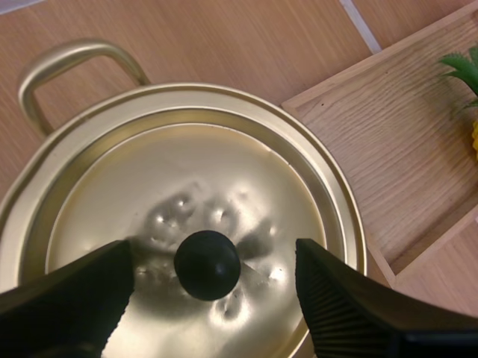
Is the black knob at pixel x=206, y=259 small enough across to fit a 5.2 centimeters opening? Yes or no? Yes
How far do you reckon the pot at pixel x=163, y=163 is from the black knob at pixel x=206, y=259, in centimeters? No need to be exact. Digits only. 6
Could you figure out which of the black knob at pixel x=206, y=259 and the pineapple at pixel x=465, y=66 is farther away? pineapple
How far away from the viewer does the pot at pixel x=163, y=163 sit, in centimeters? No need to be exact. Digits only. 14
